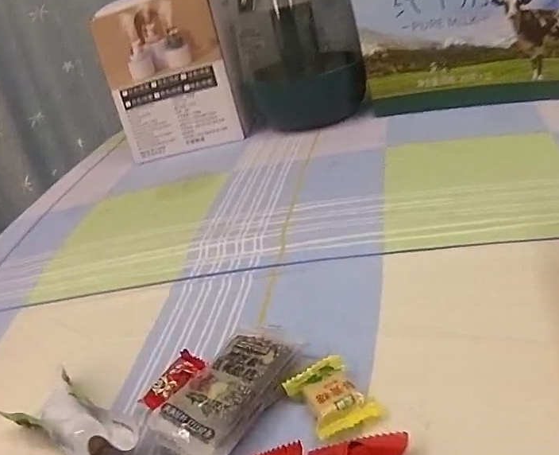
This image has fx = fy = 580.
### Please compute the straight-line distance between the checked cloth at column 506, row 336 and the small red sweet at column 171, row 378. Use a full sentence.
The distance of the checked cloth at column 506, row 336 from the small red sweet at column 171, row 378 is about 17.3 centimeters.

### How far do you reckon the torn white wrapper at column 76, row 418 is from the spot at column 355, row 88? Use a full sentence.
The actual distance between the torn white wrapper at column 76, row 418 and the spot at column 355, row 88 is close to 44.5 centimeters.

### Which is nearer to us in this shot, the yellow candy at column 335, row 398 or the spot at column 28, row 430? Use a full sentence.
The nearer to the camera, of the yellow candy at column 335, row 398 and the spot at column 28, row 430, is the yellow candy at column 335, row 398.

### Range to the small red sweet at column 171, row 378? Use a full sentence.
The small red sweet at column 171, row 378 is at a depth of 29.6 centimeters.

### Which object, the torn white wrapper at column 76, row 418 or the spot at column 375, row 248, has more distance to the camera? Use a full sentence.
Given the torn white wrapper at column 76, row 418 and the spot at column 375, row 248, the farther one from the lens is the spot at column 375, row 248.

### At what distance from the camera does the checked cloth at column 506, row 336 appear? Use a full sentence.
Looking through the camera, the checked cloth at column 506, row 336 is about 28.1 centimeters away.

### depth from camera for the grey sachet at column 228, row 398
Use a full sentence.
The distance from the camera to the grey sachet at column 228, row 398 is 26.6 centimeters.

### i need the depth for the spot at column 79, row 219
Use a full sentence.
The image puts the spot at column 79, row 219 at a depth of 58.2 centimeters.

